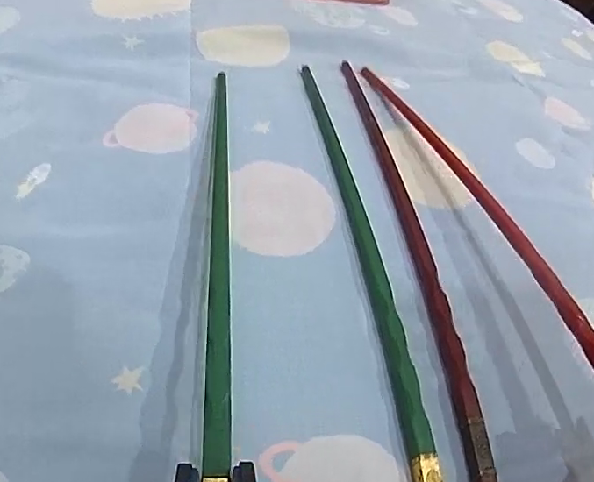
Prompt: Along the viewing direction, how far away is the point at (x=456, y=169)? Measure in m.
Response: ~0.240 meters.

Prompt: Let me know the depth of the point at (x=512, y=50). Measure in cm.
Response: ~37.3 centimeters.

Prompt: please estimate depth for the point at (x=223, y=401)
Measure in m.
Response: ~0.147 meters.

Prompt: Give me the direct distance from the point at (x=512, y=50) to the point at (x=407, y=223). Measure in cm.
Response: ~24.3 centimeters.

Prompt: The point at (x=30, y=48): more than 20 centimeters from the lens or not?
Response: Yes.

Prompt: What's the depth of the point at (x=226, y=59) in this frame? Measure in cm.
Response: ~27.1 centimeters.

